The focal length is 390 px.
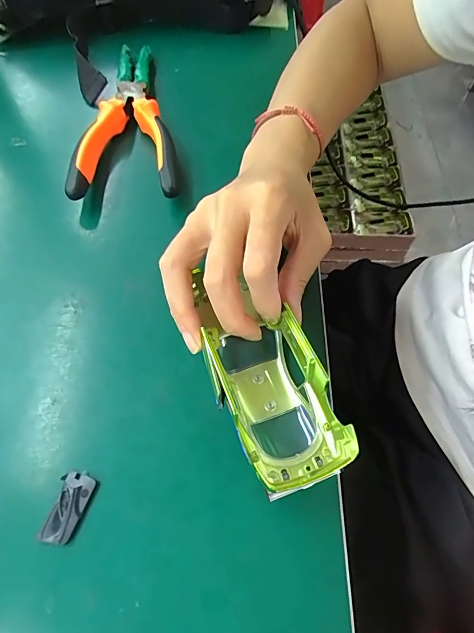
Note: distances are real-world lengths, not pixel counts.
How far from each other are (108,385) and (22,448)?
2.18 inches

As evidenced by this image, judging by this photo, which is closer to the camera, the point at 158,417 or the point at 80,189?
the point at 158,417

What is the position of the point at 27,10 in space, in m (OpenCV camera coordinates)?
(-0.207, -0.301, 0.389)

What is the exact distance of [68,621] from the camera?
18.3cm

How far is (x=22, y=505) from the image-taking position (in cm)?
20.4

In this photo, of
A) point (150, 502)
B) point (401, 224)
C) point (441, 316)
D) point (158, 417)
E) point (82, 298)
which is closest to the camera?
point (150, 502)

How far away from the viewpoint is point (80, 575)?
19.1 cm

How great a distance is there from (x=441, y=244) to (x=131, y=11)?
1134mm

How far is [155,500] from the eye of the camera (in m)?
0.210

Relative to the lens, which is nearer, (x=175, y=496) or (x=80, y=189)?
(x=175, y=496)

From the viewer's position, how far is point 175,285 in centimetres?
21.5

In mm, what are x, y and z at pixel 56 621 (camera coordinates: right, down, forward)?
(-84, 142, 183)

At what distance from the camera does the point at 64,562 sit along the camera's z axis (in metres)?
0.193

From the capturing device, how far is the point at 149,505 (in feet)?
0.684

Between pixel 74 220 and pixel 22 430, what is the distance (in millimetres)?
154

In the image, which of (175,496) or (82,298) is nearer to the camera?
(175,496)

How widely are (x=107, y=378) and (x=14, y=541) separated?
0.092 m

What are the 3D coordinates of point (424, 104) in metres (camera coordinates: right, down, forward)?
(0.672, -0.758, 1.414)

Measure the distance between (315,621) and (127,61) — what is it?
440mm

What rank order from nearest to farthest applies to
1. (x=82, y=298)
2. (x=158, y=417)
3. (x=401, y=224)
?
(x=158, y=417) → (x=82, y=298) → (x=401, y=224)

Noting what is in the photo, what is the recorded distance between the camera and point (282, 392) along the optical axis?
0.233m

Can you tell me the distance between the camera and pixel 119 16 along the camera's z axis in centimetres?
41.4

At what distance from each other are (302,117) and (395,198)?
34.45 inches
